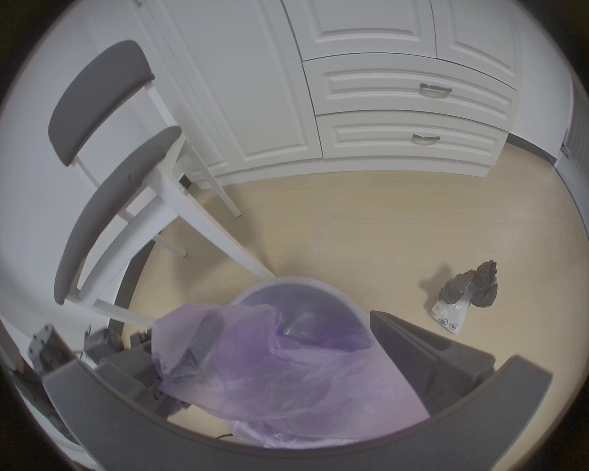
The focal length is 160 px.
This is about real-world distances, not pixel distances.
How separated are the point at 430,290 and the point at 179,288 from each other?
878 millimetres

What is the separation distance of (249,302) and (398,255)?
41.7 centimetres

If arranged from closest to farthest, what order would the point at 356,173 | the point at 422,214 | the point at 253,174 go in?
the point at 422,214, the point at 356,173, the point at 253,174

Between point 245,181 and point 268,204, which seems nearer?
point 268,204

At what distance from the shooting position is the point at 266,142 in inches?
23.11

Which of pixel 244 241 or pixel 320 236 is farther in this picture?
pixel 244 241

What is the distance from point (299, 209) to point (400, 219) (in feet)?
1.183

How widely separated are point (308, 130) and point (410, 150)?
1.310 feet

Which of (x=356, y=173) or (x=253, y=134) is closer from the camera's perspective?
(x=253, y=134)

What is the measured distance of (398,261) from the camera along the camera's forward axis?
1.317 ft

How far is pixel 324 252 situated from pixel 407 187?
42.1 cm

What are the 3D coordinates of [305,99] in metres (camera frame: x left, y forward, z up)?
(-0.035, 0.416, 0.442)

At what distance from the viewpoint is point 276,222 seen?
23.74 inches

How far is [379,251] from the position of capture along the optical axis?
435mm

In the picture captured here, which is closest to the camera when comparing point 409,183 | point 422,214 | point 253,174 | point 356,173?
point 422,214

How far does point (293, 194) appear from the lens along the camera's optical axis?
0.664 m

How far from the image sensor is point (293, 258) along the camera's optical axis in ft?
1.648

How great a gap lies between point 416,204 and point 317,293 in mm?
516

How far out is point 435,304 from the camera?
308 millimetres

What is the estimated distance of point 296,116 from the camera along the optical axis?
476 mm

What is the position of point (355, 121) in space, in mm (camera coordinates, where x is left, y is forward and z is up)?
(-205, 449, 390)

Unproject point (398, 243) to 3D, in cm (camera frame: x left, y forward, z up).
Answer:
(-31.5, 42.9, -2.1)

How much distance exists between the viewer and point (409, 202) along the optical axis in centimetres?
48.9
